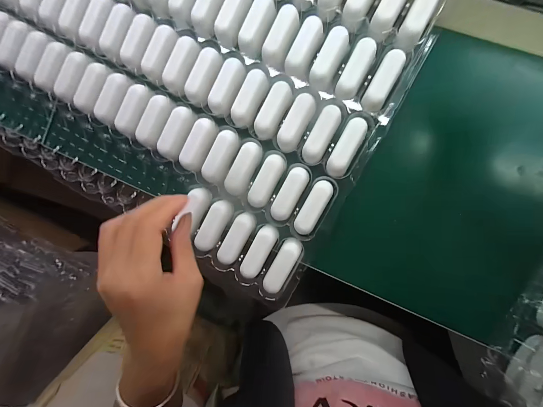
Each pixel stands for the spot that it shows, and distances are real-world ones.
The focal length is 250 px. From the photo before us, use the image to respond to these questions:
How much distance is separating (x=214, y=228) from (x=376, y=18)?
280 mm

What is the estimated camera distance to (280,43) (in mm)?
266

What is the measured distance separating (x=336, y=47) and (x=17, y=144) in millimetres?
403

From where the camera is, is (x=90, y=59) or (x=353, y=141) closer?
(x=353, y=141)

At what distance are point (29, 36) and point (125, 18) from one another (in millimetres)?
129

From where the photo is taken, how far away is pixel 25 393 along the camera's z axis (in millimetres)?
608

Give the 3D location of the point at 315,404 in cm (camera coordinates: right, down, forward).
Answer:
(4.1, 18.8, 22.9)

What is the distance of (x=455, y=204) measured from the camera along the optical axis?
0.353m

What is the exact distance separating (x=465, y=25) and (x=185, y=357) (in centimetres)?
90.7

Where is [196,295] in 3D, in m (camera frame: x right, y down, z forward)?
(-0.065, 0.080, 0.213)

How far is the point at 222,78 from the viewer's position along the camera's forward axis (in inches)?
10.61

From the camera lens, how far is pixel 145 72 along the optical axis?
0.291m

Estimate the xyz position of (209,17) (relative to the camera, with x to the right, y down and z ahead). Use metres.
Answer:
(-0.071, -0.211, 0.279)

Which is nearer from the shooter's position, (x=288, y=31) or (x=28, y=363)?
(x=288, y=31)

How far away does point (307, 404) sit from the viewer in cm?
23.0

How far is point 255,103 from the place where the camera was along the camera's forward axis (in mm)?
274

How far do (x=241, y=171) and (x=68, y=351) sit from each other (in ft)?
2.744

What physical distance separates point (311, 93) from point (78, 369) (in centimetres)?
74.4

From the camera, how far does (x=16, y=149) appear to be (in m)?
0.306

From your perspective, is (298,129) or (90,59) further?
(90,59)

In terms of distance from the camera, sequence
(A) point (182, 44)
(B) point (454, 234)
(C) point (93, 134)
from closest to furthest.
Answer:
1. (A) point (182, 44)
2. (C) point (93, 134)
3. (B) point (454, 234)

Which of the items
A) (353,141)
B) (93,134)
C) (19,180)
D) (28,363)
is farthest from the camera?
(19,180)

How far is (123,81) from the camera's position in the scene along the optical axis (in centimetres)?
29.6
